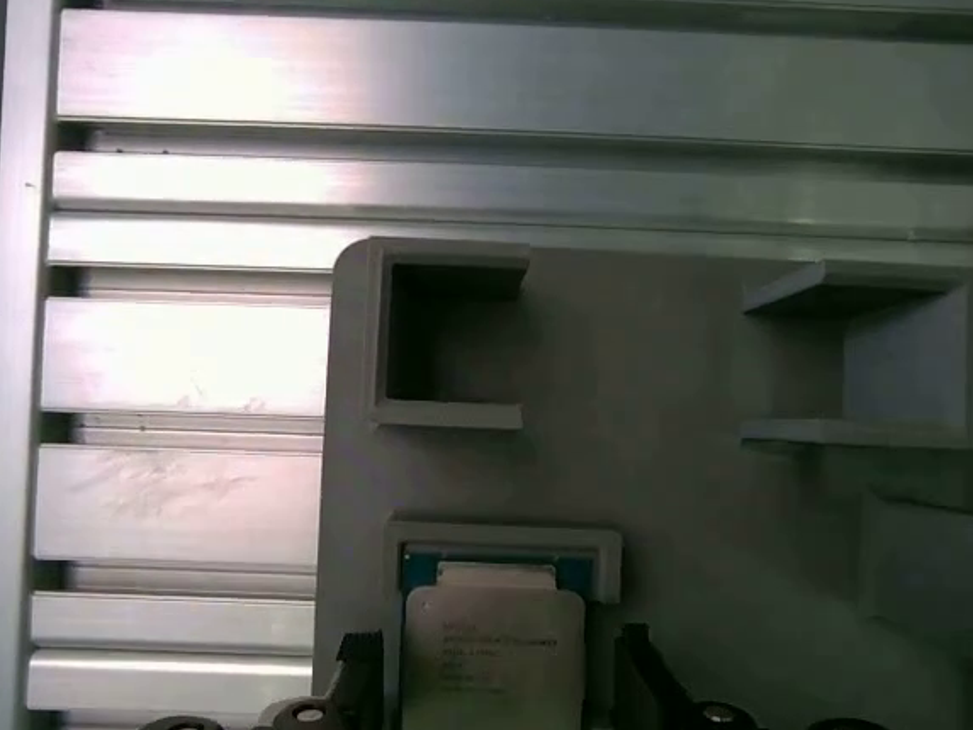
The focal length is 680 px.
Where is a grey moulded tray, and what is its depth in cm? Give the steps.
Position in the image: (890, 331)
Opposite edges: (858, 444), (863, 263)
Size in pixels = sqrt((863 - 858)^2 + (444 - 263)^2) = 181 px
Physical size ≈ 3.8 cm
Distance = focal length * physical size / size in pixels = 680 * 3.8 / 181 = 14.3 cm
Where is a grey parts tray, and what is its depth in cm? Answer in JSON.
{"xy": [610, 376], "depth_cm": 17.6}
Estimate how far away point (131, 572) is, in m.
0.182
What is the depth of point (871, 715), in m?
0.174
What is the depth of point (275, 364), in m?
0.182
